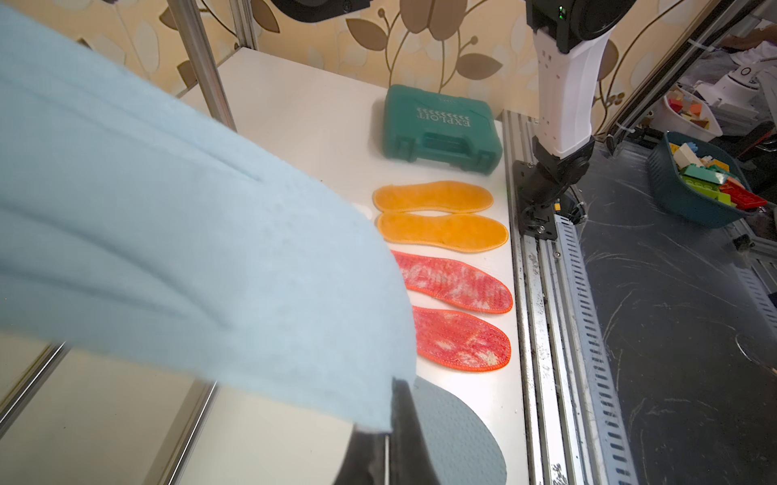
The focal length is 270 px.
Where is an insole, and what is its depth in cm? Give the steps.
Pixel: (449, 280)
Edges: (444, 301), (458, 261)
Apparent size = √((458 - 444)² + (301 - 261)²) = 42 px
Real size ≈ 6.8 cm
Distance from the camera = focal length · real size / apparent size = 270 · 6.8 / 42 = 43.7 cm
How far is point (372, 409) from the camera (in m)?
0.076
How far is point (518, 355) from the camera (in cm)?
37.9
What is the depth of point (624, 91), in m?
0.655
